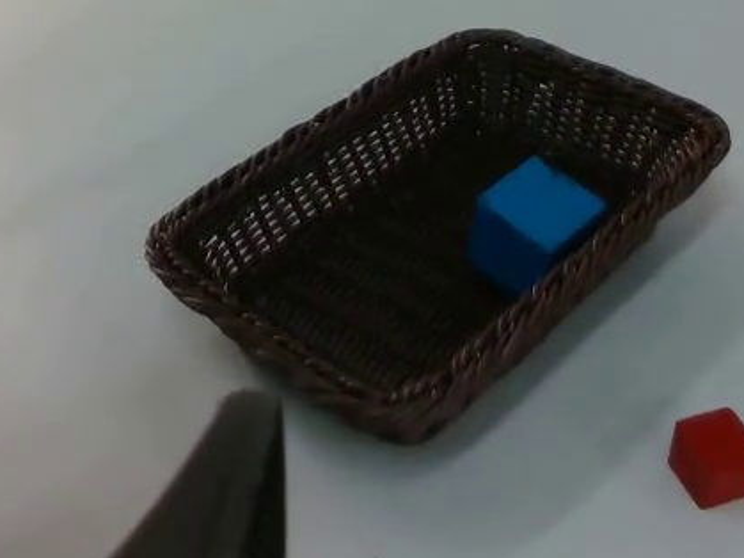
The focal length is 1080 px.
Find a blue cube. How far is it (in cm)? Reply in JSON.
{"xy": [537, 212], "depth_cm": 55.8}
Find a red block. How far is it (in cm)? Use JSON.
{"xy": [714, 452], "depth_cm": 48.5}
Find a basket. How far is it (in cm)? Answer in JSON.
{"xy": [324, 251], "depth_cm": 62.0}
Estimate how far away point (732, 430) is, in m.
0.492
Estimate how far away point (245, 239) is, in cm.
59.6
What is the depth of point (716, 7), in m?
0.832
